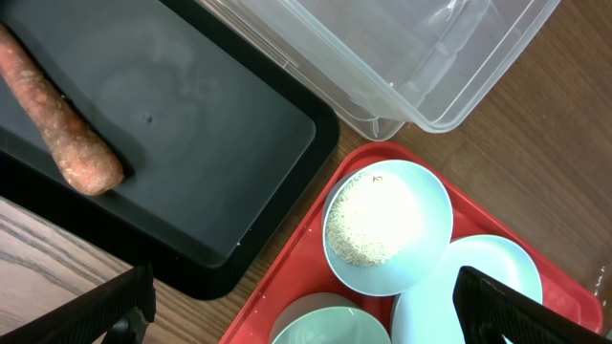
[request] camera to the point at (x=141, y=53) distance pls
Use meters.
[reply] It's about 0.24 meters away.
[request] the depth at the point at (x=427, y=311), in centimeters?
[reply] I'd estimate 34 centimeters.
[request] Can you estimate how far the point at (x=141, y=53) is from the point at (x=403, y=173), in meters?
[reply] Looks like 0.24 meters.
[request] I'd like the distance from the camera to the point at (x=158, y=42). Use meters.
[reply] 0.25 meters from the camera.
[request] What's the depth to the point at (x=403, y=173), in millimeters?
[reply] It's about 287 millimeters away.
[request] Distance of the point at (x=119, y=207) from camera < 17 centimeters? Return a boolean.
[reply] false
